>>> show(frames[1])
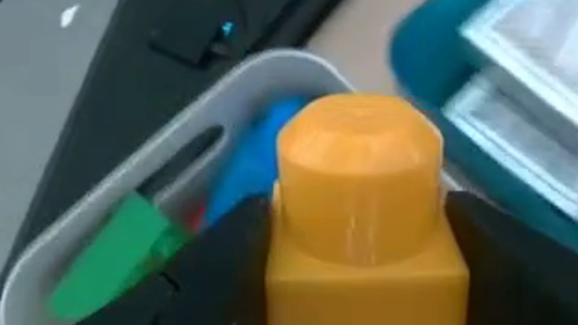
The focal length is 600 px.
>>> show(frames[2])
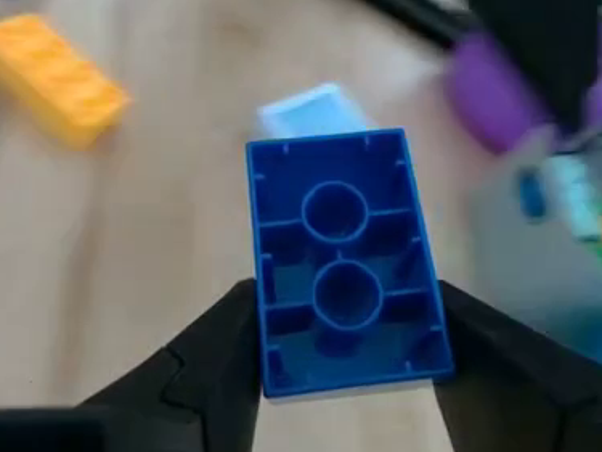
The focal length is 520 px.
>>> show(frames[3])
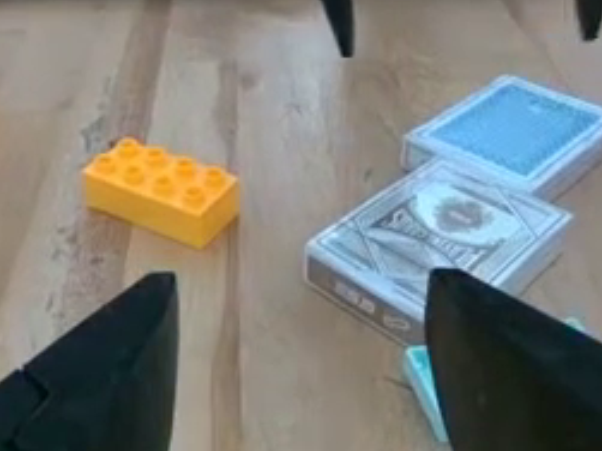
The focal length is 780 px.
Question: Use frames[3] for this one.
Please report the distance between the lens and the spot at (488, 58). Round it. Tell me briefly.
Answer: Looks like 48 cm.

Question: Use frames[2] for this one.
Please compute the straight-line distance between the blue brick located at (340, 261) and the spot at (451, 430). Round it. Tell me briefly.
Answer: It comes to 3 cm.

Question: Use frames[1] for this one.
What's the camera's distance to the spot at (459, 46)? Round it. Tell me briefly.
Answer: Close to 25 cm.

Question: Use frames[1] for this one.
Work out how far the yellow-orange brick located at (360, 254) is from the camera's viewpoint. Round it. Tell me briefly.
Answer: It's about 9 cm away.

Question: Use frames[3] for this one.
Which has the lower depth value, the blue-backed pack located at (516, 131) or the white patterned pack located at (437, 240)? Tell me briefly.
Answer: Closer: the white patterned pack

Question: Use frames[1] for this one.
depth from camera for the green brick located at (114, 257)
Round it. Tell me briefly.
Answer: About 20 cm from the camera.

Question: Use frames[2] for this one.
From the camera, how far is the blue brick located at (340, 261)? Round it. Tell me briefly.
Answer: 9 cm.

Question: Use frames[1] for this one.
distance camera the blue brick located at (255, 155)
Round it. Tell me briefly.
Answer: The depth is 21 cm.

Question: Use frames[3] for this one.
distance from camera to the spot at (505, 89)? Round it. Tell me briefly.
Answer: About 40 cm.

